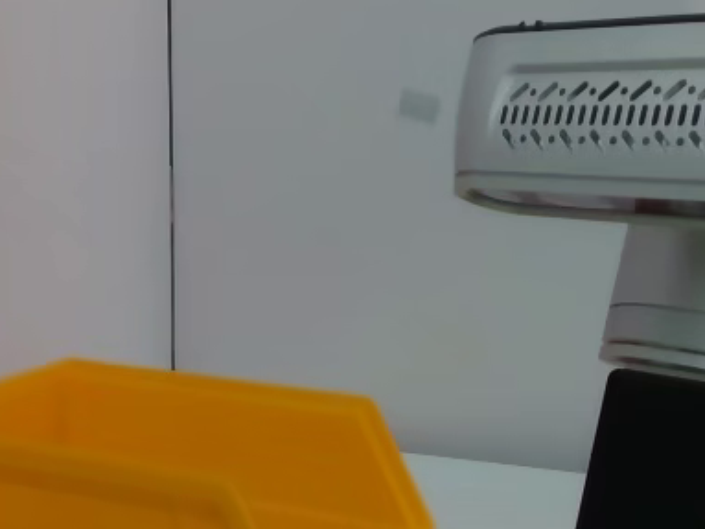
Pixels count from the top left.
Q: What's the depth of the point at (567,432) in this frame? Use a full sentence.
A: The z-distance from the camera to the point at (567,432) is 837 millimeters.
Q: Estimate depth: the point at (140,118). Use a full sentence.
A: The range from the camera to the point at (140,118) is 833 millimeters.
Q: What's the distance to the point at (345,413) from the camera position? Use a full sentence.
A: From the lens, the point at (345,413) is about 529 millimeters away.
